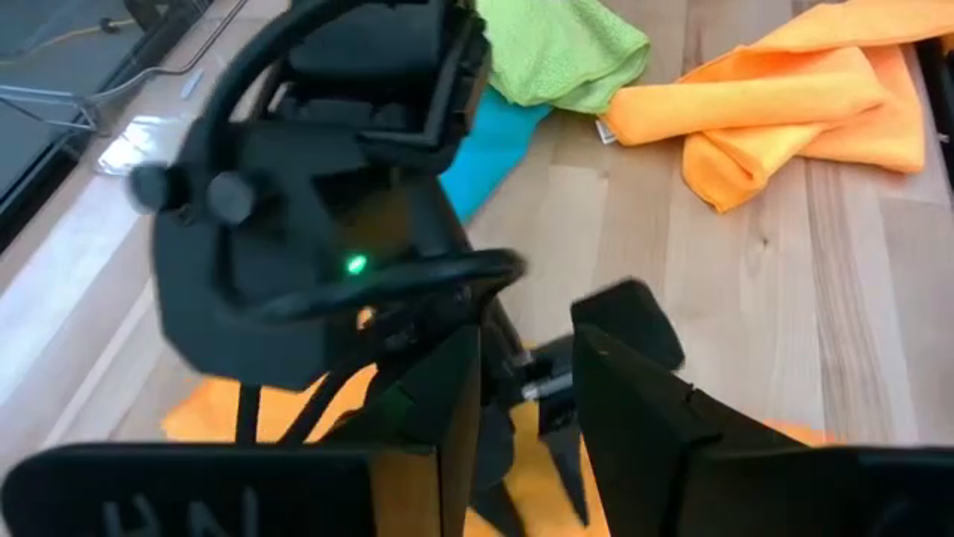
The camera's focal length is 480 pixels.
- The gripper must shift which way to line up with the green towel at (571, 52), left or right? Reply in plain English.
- The answer is right.
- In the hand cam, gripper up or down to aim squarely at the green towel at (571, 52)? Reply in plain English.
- That's a move up.
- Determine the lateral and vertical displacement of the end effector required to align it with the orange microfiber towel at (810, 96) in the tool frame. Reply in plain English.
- 22.8 cm to the right and 5.8 cm up to line up with the orange microfiber towel at (810, 96).
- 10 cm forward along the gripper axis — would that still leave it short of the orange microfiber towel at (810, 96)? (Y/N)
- Y.
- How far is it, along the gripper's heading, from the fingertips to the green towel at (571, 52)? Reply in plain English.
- About 33.3 cm along the axis.
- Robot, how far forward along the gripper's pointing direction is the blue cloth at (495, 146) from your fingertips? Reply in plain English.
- The blue cloth is 29.9 cm ahead.
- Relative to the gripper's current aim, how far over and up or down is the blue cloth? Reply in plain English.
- I'd say 0.0 cm to the left and 1.9 cm up.
